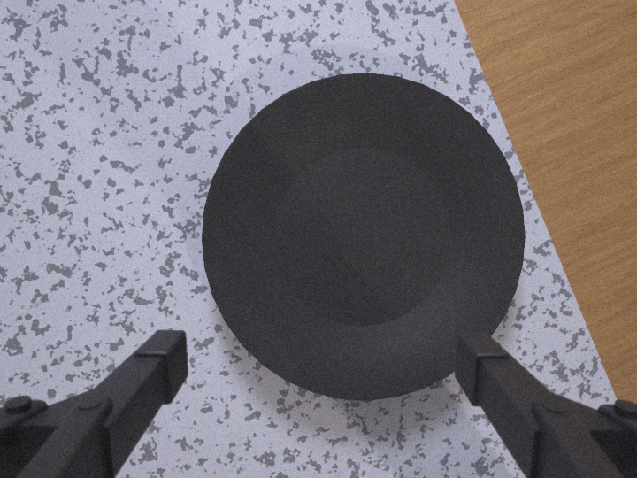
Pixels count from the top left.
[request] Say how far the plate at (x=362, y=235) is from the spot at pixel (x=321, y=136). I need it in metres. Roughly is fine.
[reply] Roughly 0.09 m in a straight line.
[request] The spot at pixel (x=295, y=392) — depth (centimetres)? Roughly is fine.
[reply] 35 cm.
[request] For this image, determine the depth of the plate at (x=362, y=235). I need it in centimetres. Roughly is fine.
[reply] 35 cm, roughly.
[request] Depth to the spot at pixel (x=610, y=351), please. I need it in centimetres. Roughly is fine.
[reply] Roughly 126 cm from the viewpoint.
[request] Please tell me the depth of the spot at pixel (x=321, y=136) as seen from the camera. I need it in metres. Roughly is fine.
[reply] Estimated at 0.34 m.
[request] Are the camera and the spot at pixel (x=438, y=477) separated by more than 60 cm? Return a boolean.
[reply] False
